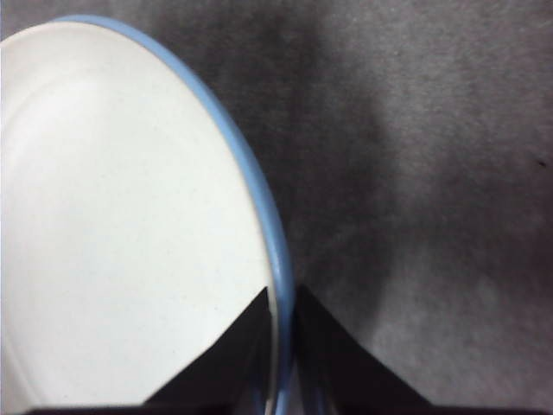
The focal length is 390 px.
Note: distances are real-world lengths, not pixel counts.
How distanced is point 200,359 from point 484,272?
9.8 cm

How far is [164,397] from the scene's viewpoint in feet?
0.226

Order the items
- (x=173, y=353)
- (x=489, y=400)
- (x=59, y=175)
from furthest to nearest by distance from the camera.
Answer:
(x=59, y=175) > (x=173, y=353) > (x=489, y=400)

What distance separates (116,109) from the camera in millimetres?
157

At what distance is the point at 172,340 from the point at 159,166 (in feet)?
0.229

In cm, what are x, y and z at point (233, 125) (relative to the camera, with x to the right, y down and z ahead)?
(-1.4, -2.3, 11.1)

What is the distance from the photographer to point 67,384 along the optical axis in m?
0.187

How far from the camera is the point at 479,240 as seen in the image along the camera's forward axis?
132mm

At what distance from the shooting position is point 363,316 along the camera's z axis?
0.150 meters

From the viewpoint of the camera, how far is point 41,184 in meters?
0.184

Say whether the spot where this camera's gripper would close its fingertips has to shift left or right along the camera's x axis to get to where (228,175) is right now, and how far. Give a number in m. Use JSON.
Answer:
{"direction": "left", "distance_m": 0.020}

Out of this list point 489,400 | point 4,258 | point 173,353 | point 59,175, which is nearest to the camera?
point 489,400

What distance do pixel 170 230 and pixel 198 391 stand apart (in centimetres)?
9.2

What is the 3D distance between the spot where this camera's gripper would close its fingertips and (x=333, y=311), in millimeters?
39

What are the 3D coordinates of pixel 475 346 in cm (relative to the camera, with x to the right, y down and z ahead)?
(6.4, 4.7, 13.1)

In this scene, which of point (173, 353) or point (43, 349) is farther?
point (43, 349)

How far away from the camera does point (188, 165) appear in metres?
0.145

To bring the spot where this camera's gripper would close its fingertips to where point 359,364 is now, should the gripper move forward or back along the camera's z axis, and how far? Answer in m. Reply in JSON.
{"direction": "back", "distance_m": 0.045}

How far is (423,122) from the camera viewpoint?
143 millimetres

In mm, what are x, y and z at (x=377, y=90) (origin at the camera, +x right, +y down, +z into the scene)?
(37, -45, 153)

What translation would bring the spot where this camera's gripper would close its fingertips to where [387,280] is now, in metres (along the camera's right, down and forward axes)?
(0.038, -0.002, 0.023)

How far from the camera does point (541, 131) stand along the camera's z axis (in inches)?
4.94

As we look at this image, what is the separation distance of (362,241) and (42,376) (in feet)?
0.567

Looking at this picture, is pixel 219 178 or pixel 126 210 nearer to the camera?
pixel 219 178

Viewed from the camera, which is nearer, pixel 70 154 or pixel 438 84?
pixel 438 84

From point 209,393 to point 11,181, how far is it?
17.7 centimetres

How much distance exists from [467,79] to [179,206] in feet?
0.377
